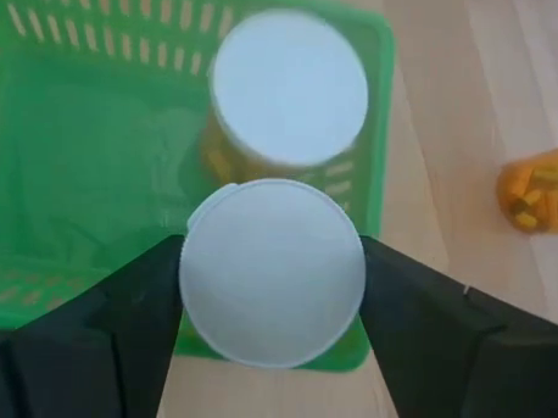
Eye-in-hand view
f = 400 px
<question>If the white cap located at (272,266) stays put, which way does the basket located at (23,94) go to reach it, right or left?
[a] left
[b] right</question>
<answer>b</answer>
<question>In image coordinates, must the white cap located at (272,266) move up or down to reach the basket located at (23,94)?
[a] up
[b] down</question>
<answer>a</answer>
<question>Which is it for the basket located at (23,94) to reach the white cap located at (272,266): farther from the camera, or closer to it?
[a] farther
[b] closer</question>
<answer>b</answer>
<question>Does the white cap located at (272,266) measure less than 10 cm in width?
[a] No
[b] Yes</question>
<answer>b</answer>
